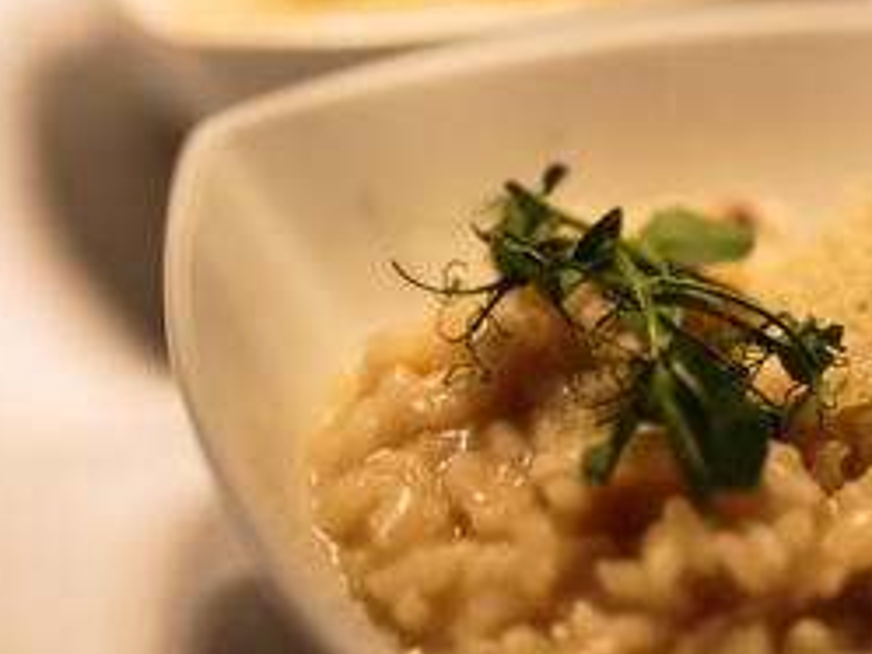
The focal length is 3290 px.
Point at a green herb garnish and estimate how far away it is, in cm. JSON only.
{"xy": [656, 330], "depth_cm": 40.4}
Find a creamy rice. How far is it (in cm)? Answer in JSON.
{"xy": [730, 564], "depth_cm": 38.5}
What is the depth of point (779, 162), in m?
0.49
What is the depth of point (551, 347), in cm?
41.7
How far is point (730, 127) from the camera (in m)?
0.49
